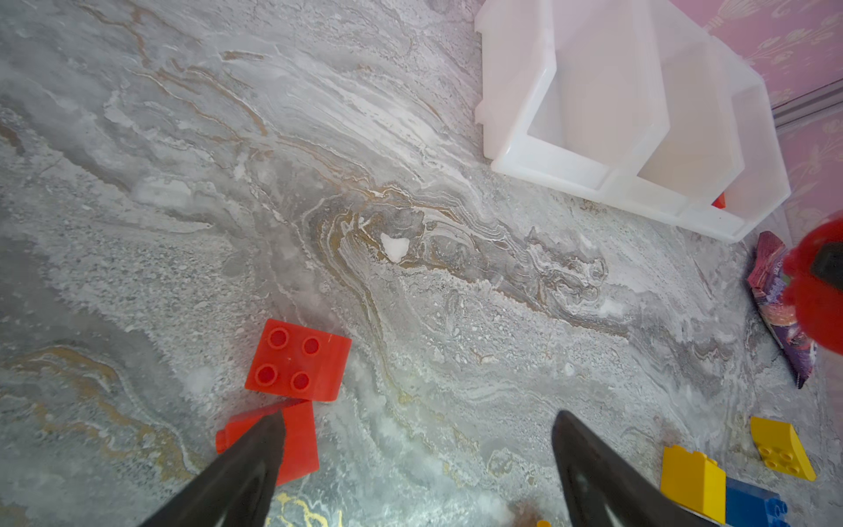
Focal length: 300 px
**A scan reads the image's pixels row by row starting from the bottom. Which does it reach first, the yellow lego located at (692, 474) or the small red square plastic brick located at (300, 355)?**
The yellow lego

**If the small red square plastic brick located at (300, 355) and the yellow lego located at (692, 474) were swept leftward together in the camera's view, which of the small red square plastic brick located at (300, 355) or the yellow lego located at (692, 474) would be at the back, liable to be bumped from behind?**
The yellow lego

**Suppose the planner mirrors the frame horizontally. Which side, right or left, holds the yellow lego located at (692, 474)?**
Left

